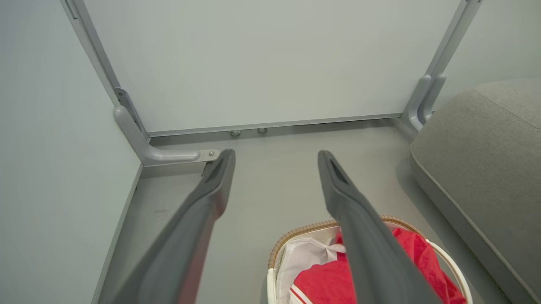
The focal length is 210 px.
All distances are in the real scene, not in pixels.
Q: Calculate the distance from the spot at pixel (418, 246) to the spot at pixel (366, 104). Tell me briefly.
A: 50.4 centimetres or so.
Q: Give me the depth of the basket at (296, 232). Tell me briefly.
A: Maybe 35.9 centimetres.
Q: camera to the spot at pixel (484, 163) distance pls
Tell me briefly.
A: It's 38.4 centimetres away.
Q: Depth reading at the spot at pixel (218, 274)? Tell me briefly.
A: Depth: 43.8 centimetres.
